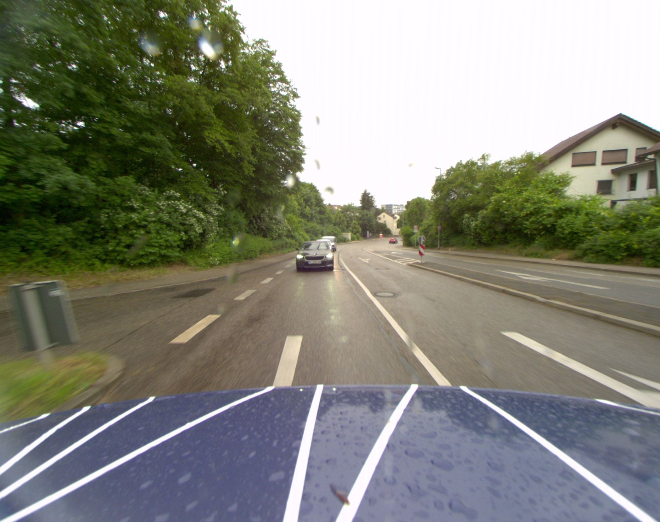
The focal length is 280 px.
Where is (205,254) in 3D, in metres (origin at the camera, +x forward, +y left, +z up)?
(14.49, 6.62, 0.35)

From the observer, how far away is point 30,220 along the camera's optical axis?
948 centimetres

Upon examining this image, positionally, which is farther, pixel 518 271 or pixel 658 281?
pixel 518 271

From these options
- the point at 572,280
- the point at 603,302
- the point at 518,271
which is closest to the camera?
the point at 603,302

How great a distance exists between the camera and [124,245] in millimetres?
10715

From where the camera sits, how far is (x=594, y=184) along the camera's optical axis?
1135 inches

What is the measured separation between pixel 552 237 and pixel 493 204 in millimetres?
4294

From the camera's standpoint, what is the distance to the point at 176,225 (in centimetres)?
1270

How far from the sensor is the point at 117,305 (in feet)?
24.4

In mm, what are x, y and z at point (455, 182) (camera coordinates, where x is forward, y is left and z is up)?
(29977, -13242, 8406)

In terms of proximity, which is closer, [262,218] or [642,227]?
[642,227]

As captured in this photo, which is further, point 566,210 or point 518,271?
point 566,210

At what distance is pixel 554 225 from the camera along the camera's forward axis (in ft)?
63.3

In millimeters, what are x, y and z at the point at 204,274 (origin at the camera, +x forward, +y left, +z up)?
(13417, 6167, -632)

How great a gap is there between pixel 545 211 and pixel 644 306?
15.6 m

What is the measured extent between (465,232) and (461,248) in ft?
8.23

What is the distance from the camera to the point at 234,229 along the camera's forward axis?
18.2 meters

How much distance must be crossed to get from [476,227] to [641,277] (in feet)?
49.0

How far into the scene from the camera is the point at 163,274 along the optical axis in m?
12.0

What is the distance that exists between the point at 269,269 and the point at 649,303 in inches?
548

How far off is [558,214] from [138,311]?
22.5 m

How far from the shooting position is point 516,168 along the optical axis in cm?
2357

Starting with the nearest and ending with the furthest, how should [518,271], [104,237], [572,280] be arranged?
[572,280]
[104,237]
[518,271]
